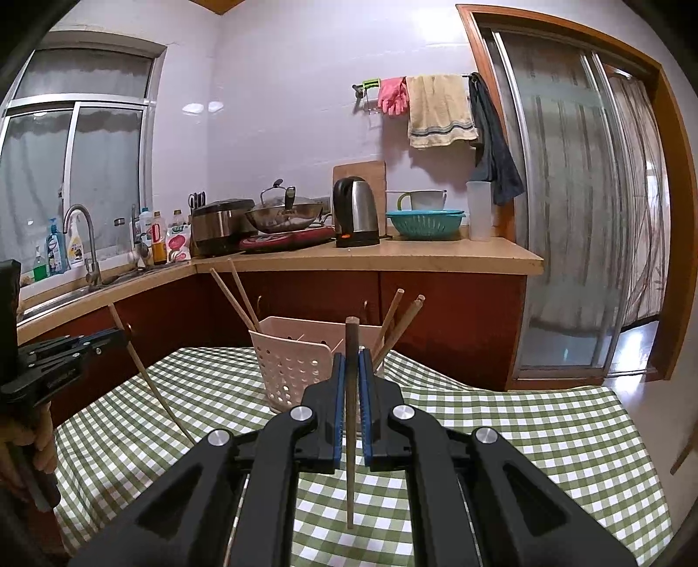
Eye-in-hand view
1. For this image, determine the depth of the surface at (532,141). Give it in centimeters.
Depth: 101.3 cm.
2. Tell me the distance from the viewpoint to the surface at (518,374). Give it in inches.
The camera is 52.0 in from the surface at (518,374).
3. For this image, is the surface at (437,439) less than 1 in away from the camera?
No.
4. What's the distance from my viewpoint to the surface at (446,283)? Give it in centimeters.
62.1 cm, roughly.
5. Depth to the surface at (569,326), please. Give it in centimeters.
I'd say 118.3 cm.
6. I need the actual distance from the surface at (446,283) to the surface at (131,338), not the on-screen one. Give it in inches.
About 38.4 in apart.
